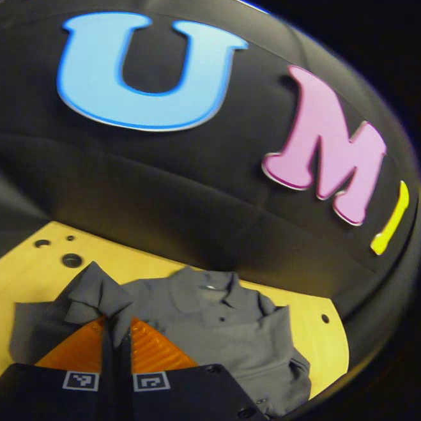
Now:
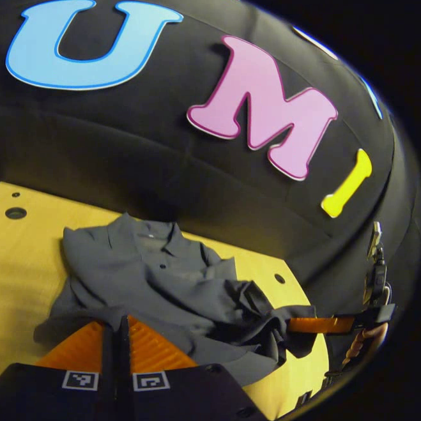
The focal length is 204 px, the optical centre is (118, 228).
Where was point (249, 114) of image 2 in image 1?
[321, 161]
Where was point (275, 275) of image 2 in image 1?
[322, 315]
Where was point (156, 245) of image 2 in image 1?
[216, 297]
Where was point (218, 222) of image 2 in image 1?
[275, 269]
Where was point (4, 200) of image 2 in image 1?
[58, 244]
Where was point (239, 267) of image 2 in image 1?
[292, 314]
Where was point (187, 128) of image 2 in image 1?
[262, 180]
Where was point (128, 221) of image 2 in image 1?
[189, 272]
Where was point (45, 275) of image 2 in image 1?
hidden
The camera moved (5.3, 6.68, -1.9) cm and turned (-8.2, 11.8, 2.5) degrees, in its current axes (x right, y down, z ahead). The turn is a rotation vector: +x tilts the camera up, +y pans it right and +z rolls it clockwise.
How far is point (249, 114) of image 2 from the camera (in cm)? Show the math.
Same point in image 1: (321, 161)
Lens distortion: too large to triangulate
Depth by eye: about 28.8 cm
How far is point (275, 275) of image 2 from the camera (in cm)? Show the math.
Same point in image 1: (322, 315)
Lens distortion: too large to triangulate
Depth by eye: about 53.8 cm
